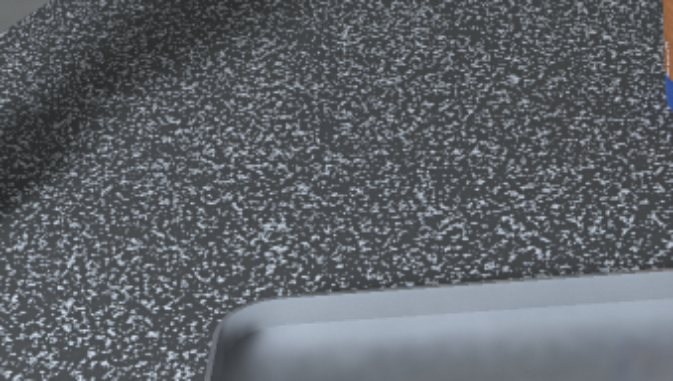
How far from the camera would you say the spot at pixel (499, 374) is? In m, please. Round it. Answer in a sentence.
Its depth is about 0.51 m.

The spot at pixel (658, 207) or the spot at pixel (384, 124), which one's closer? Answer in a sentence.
The spot at pixel (658, 207) is nearer the lens.

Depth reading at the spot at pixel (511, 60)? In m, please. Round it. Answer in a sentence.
The depth is 0.74 m.

